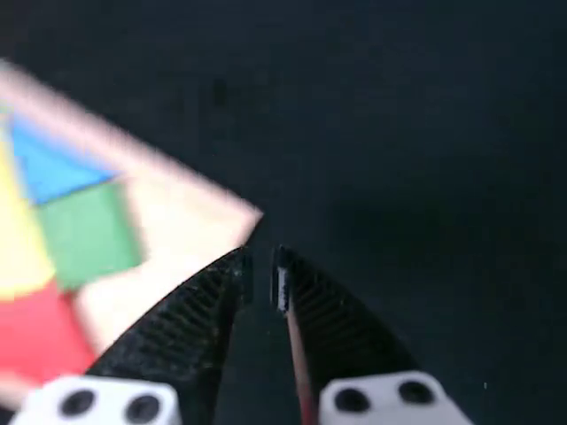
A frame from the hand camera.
the spot at (95,404) range from camera = 7.3 cm
depth reading for the spot at (536,270) = 18.6 cm
distance the spot at (15,203) to the spot at (206,197) = 7.5 cm
lens-to-spot at (206,197) distance = 17.0 cm
measured distance the spot at (118,148) to the spot at (95,404) = 11.3 cm
